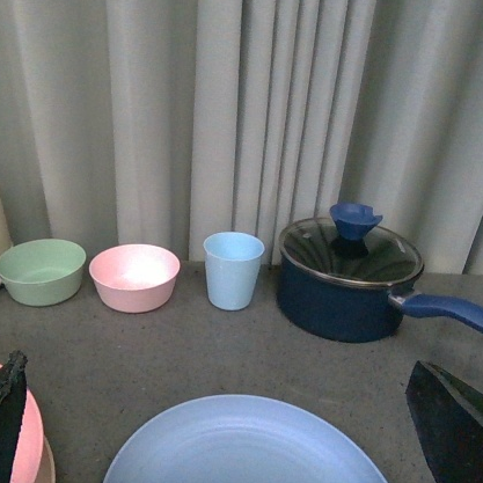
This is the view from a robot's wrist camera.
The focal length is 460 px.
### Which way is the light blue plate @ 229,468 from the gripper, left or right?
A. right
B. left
A

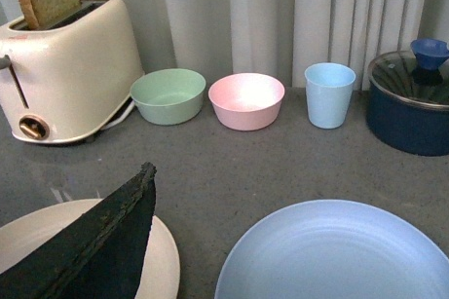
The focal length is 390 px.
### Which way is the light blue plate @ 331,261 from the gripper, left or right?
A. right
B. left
A

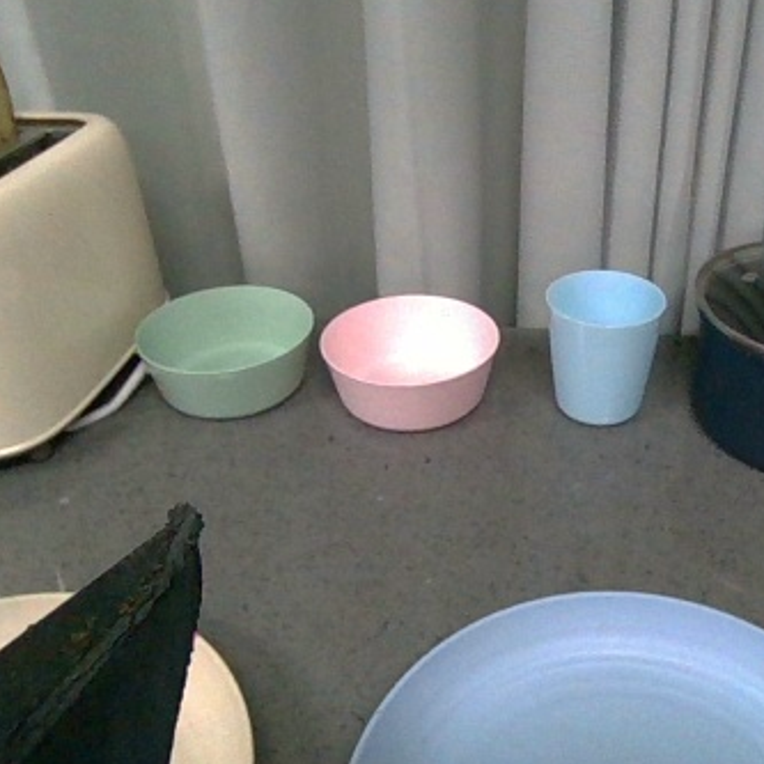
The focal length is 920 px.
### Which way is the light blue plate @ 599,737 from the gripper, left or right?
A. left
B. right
B

